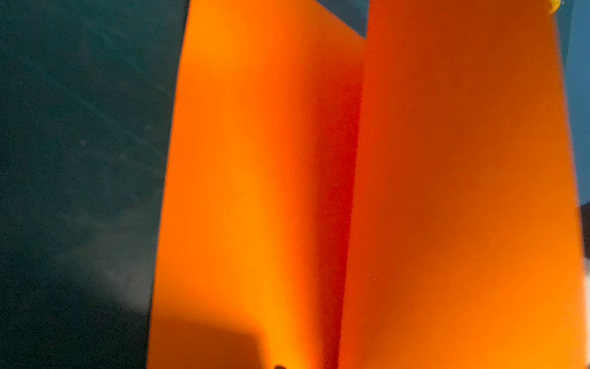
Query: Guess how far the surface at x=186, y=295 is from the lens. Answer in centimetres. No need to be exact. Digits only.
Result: 7
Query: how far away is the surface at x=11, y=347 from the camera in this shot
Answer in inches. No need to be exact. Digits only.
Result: 2
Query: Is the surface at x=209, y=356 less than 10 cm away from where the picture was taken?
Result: yes
